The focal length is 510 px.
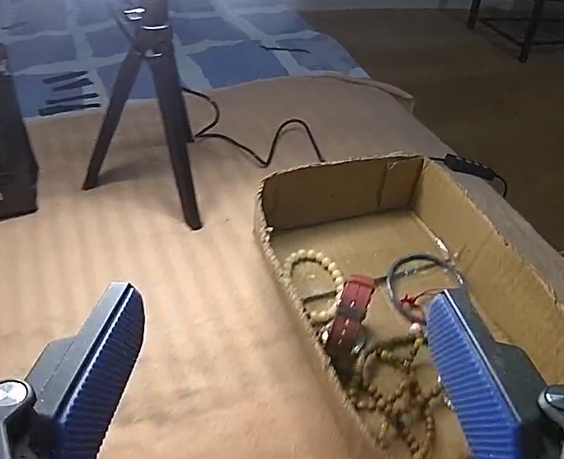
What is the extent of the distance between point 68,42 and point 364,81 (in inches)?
19.32

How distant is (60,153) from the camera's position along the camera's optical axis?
0.512m

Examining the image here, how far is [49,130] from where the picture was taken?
0.538 meters

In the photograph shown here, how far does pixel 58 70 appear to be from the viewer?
0.676 m

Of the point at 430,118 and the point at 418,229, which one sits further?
the point at 430,118

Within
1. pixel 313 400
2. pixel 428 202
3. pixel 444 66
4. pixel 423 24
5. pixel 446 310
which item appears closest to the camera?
pixel 446 310

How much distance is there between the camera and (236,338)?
37.4cm

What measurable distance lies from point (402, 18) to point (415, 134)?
1.517 m

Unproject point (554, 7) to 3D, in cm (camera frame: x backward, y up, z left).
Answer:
(-209.2, 106.3, -137.0)

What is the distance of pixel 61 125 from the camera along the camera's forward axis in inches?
21.45

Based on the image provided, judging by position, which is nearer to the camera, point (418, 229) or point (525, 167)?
point (418, 229)

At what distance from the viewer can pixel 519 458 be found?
0.074 m

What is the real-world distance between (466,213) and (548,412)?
0.361m

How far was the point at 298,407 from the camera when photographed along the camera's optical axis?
336mm

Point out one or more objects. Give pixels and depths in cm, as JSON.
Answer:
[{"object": "watch", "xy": [350, 315], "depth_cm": 32.8}]

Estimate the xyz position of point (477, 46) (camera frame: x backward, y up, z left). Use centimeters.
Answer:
(-176.4, 68.5, -75.6)

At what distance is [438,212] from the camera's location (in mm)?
451

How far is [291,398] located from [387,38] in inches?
65.11
